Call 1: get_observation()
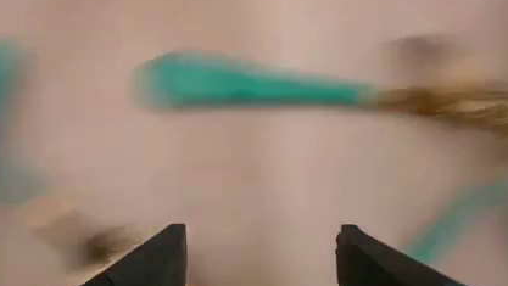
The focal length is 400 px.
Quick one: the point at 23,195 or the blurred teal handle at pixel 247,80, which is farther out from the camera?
It's the blurred teal handle at pixel 247,80.
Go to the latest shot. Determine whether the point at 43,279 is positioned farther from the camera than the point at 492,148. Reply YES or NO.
NO.
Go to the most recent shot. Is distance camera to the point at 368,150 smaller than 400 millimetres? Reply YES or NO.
YES.
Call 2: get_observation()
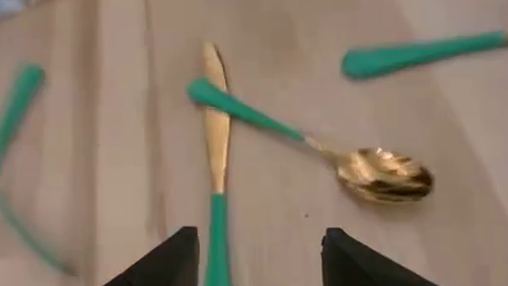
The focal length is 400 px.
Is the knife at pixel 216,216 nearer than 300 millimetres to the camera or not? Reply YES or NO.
YES.
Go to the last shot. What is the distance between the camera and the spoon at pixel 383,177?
Approximately 210 millimetres.
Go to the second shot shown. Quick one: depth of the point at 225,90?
Roughly 274 millimetres from the viewpoint.
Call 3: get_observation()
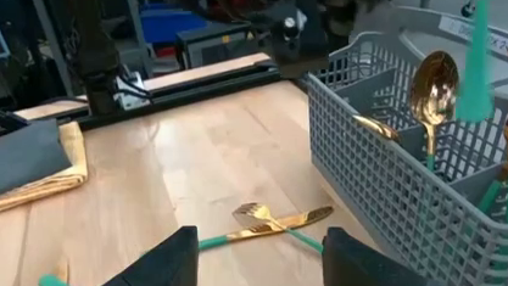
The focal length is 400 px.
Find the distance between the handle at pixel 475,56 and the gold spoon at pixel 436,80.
It's about 137 millimetres.
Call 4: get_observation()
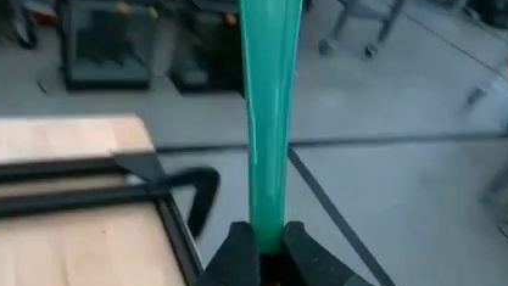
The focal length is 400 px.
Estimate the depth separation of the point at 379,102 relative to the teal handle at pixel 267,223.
3055 millimetres farther.
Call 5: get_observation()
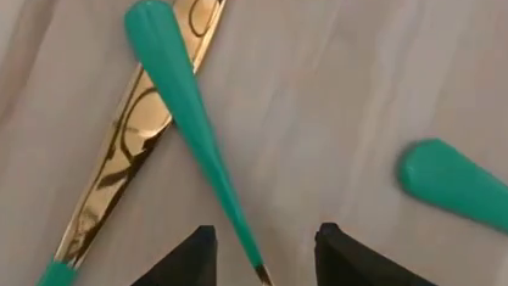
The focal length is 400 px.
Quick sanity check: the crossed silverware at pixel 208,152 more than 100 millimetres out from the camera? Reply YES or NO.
YES.
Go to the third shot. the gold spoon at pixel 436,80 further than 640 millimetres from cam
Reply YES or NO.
NO.
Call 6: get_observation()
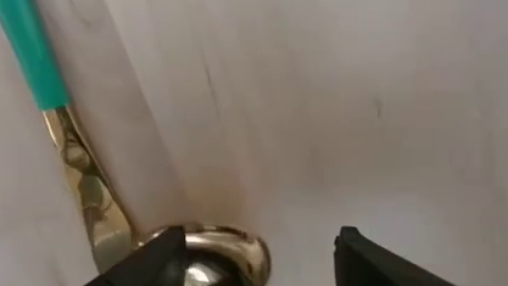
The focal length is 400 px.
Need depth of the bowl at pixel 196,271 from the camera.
Roughly 122 millimetres from the viewpoint.
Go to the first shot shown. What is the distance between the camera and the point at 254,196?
The camera is 157 millimetres from the point at 254,196.
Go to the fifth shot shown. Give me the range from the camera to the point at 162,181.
130 millimetres.
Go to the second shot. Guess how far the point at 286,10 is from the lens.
I'd say 306 millimetres.
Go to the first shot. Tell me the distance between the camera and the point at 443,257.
About 167 millimetres.
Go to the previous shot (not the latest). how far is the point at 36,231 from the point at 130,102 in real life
About 52 millimetres.
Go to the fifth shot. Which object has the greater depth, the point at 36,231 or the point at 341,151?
Probably the point at 341,151.
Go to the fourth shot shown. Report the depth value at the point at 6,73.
The camera is 2016 millimetres from the point at 6,73.
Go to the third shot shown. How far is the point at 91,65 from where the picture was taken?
651 millimetres or so.
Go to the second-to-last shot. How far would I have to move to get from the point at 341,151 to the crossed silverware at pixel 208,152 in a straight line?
48 millimetres or so.
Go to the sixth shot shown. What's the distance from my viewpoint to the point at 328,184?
129 millimetres.
